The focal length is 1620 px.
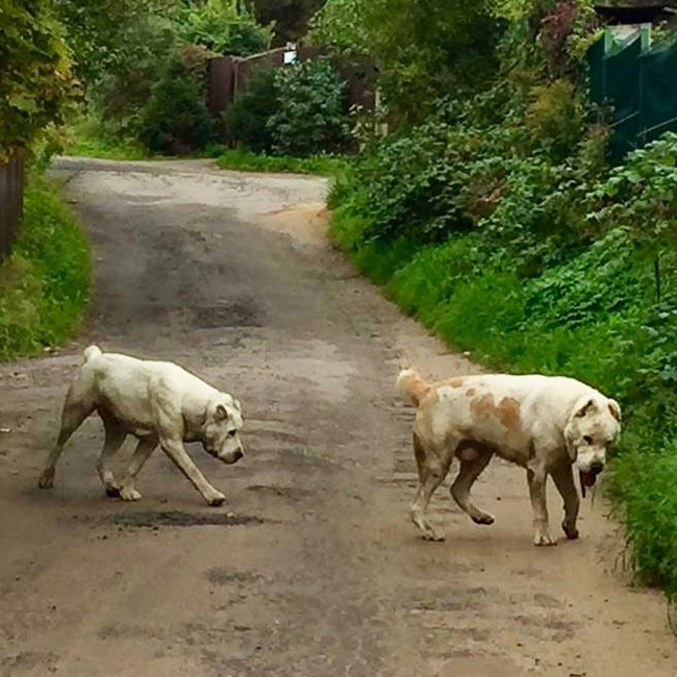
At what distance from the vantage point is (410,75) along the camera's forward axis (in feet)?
83.6

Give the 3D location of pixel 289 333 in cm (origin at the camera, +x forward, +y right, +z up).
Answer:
(1795, -55, 5)

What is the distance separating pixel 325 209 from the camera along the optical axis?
28.0 meters

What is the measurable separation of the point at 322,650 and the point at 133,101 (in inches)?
1439

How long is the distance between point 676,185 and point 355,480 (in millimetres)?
3035

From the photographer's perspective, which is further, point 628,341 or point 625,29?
point 625,29

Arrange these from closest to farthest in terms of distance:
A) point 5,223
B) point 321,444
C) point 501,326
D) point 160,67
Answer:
point 321,444 < point 501,326 < point 5,223 < point 160,67

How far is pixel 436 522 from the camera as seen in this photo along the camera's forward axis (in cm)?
930

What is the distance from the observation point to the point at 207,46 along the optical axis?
46.8 metres

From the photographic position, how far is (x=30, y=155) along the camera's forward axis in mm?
13266

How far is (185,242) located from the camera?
81.0 ft

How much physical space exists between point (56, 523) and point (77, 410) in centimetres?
120

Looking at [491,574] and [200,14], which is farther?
[200,14]

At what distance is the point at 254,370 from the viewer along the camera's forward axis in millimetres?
15336

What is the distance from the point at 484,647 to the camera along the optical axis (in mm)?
6758

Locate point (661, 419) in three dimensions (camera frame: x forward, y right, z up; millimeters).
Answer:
(10305, 2060, -514)

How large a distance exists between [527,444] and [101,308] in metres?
11.8

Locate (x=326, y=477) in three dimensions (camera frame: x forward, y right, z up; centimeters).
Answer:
(1060, -8, -91)

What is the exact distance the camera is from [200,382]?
32.6 feet

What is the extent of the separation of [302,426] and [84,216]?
15.5m

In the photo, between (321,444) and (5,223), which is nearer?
(321,444)

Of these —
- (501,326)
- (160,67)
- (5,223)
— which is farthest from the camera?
(160,67)

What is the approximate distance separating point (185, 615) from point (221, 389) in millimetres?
6998
